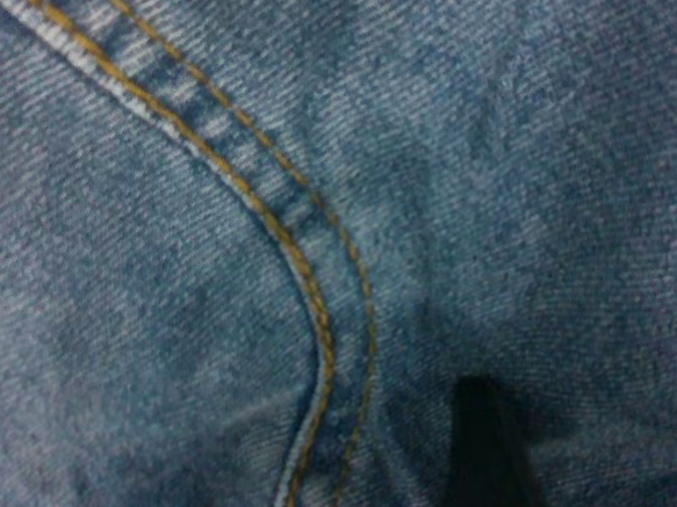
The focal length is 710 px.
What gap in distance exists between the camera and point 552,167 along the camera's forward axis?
11.0 cm

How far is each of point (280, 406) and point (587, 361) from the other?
52 mm

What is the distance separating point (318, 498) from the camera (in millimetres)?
127

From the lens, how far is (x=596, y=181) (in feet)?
0.360

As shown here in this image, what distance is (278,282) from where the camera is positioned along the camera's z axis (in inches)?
4.63

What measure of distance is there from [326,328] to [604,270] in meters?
0.045

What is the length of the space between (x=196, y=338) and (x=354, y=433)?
32mm

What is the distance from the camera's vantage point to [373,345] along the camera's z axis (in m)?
0.120

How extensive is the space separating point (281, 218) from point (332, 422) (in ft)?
0.124

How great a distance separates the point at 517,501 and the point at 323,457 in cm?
4.7

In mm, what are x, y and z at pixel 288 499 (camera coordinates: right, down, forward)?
(-9, 44, 127)

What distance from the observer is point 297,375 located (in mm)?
122

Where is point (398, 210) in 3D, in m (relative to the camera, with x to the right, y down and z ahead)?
(0.010, -0.007, 0.114)

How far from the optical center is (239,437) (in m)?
0.126

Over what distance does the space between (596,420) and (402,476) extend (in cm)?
3.5

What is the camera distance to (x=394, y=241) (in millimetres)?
115

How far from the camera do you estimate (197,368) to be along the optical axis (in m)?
0.122

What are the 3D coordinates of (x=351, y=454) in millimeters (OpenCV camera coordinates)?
(2, 36, 126)
